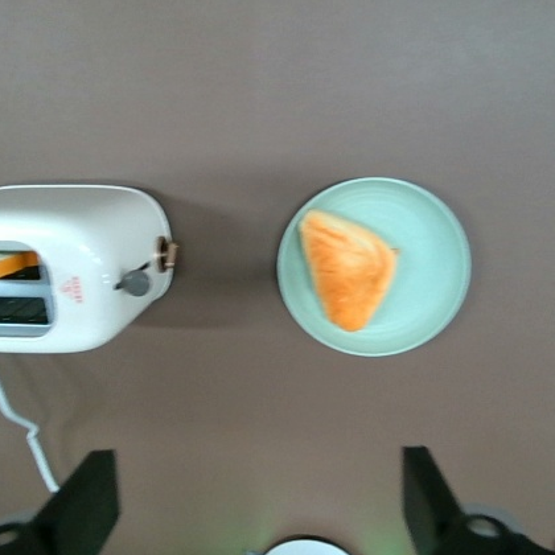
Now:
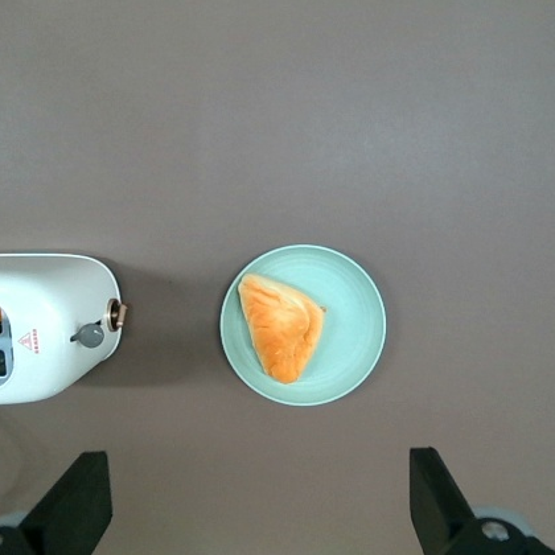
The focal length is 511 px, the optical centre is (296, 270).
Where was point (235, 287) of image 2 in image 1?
[296, 225]
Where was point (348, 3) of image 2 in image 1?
out of view
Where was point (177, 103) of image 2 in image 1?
[228, 3]
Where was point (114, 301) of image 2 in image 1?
[162, 240]
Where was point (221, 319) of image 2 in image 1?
[279, 259]
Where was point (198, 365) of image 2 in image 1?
[255, 308]
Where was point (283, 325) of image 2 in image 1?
[350, 270]
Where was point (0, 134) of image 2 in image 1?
[29, 46]
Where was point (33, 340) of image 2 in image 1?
[75, 288]
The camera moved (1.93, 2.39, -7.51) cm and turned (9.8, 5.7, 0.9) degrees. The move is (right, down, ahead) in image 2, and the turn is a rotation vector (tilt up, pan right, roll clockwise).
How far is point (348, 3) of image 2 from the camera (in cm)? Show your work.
Match in image 1: out of view, so can't triangulate
Depth by eye ≈ 58.3 cm
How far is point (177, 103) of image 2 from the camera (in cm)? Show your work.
Match in image 1: (228, 3)
Lens distortion: small
With the camera's turn undone = (228, 3) rotated by (-9.8, -5.7, -0.9) degrees = (179, 104)
Parallax in x = 179 - 177 = 2 px, too small to triangulate
Depth by eye ≈ 59.8 cm
